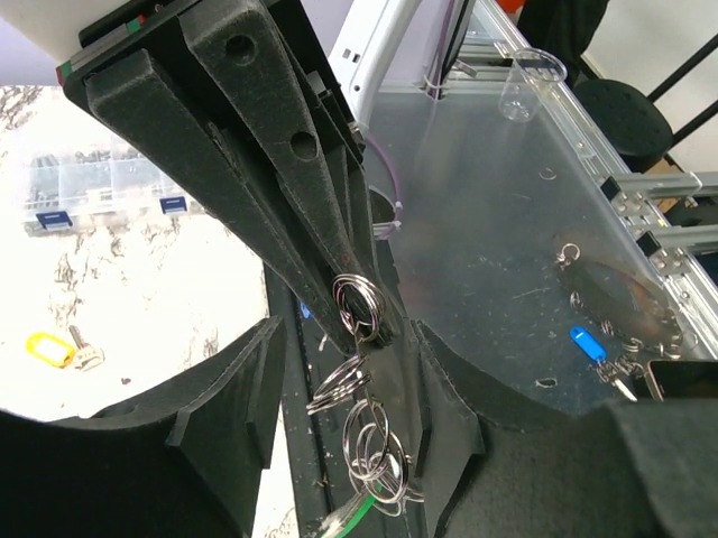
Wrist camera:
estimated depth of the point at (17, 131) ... 0.55 meters
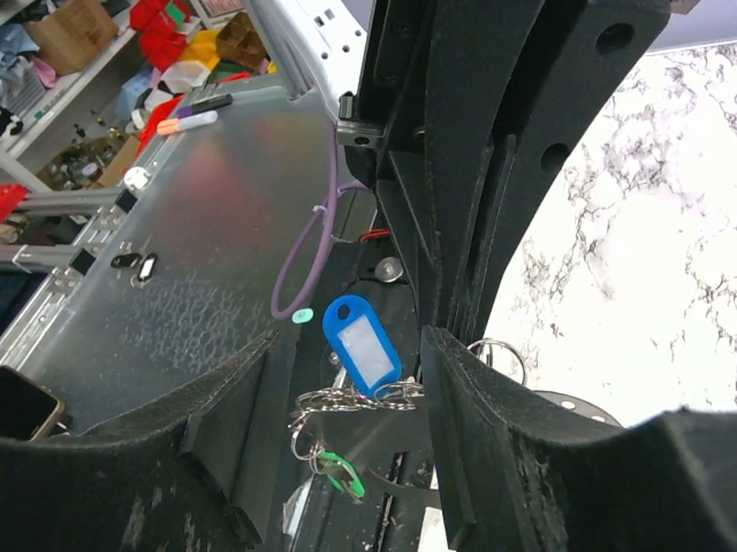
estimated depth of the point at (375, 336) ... 0.18 meters
